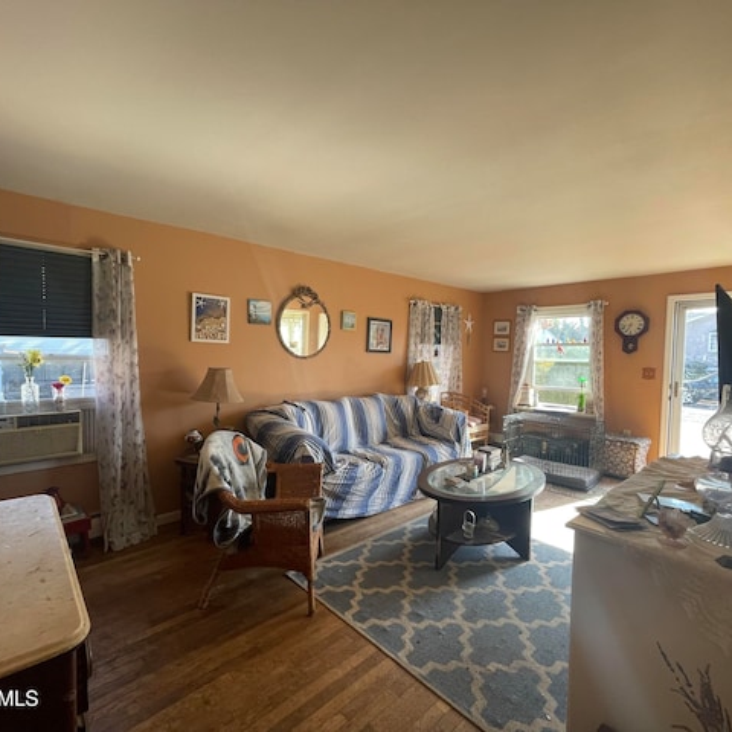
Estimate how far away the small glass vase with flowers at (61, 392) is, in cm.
271.5
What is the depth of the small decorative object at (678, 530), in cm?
114.9
